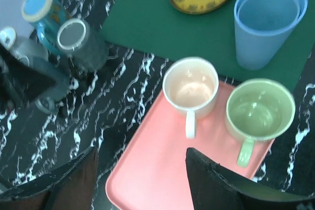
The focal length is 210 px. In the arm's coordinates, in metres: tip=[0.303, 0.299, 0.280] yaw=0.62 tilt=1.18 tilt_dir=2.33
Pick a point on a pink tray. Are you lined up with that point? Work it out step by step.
Pink tray: at (152, 193)
Going straight down, the gripper lands at: (190, 173)
Error right in the picture: about -0.073 m
Error up in the picture: about -0.033 m
Picture right, in the arm's axes = (cos(yaw), sin(yaw)) = (cos(0.62), sin(0.62)) = (0.814, 0.581)
Picture up, in the arm's axes = (-sin(yaw), cos(yaw)) = (-0.581, 0.814)
Move = error right * picture right + error up * picture up = -0.073 * (0.814, 0.581) + (-0.033) * (-0.581, 0.814) = (-0.040, -0.069) m
New position = tip + move = (0.303, 0.299) + (-0.040, -0.069) = (0.263, 0.230) m
Length of the move = sqrt((-0.040)^2 + (-0.069)^2) = 0.080 m
Lined up (within 0.02 m)? 0.080 >= 0.02, so no
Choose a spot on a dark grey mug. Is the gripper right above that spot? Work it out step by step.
Dark grey mug: at (79, 41)
Going straight down, the gripper lands at: (190, 173)
Error right in the picture: about -0.191 m
Error up in the picture: about 0.264 m
Picture right, in the arm's axes = (cos(yaw), sin(yaw)) = (cos(0.62), sin(0.62)) = (0.814, 0.581)
Picture up, in the arm's axes = (-sin(yaw), cos(yaw)) = (-0.581, 0.814)
Move = error right * picture right + error up * picture up = -0.191 * (0.814, 0.581) + 0.264 * (-0.581, 0.814) = (-0.309, 0.104) m
New position = tip + move = (0.303, 0.299) + (-0.309, 0.104) = (-0.006, 0.403) m
Length of the move = sqrt((-0.309)^2 + 0.104^2) = 0.326 m
Lined up (within 0.02 m)? 0.326 >= 0.02, so no
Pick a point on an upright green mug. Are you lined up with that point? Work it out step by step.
Upright green mug: at (260, 109)
Going straight down, the gripper lands at: (190, 173)
Error right in the picture: about 0.129 m
Error up in the picture: about 0.105 m
Picture right, in the arm's axes = (cos(yaw), sin(yaw)) = (cos(0.62), sin(0.62)) = (0.814, 0.581)
Picture up, in the arm's axes = (-sin(yaw), cos(yaw)) = (-0.581, 0.814)
Move = error right * picture right + error up * picture up = 0.129 * (0.814, 0.581) + 0.105 * (-0.581, 0.814) = (0.044, 0.160) m
New position = tip + move = (0.303, 0.299) + (0.044, 0.160) = (0.347, 0.459) m
Length of the move = sqrt(0.044^2 + 0.160^2) = 0.166 m
Lined up (within 0.02 m)? 0.166 >= 0.02, so no
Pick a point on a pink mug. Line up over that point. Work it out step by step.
Pink mug: at (190, 90)
Going straight down, the gripper lands at: (190, 173)
Error right in the picture: about 0.012 m
Error up in the picture: about 0.162 m
Picture right, in the arm's axes = (cos(yaw), sin(yaw)) = (cos(0.62), sin(0.62)) = (0.814, 0.581)
Picture up, in the arm's axes = (-sin(yaw), cos(yaw)) = (-0.581, 0.814)
Move = error right * picture right + error up * picture up = 0.012 * (0.814, 0.581) + 0.162 * (-0.581, 0.814) = (-0.084, 0.139) m
New position = tip + move = (0.303, 0.299) + (-0.084, 0.139) = (0.219, 0.438) m
Length of the move = sqrt((-0.084)^2 + 0.139^2) = 0.162 m
Already lined up (within 0.02 m)? 0.162 >= 0.02, so no
